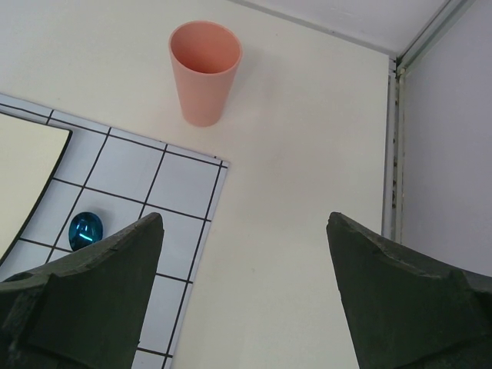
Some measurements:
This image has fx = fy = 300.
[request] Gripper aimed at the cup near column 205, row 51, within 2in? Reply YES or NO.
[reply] NO
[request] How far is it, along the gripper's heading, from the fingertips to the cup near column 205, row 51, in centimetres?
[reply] 31.5
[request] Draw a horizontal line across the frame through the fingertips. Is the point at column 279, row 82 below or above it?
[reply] above
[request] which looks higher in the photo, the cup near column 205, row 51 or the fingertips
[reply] the cup near column 205, row 51
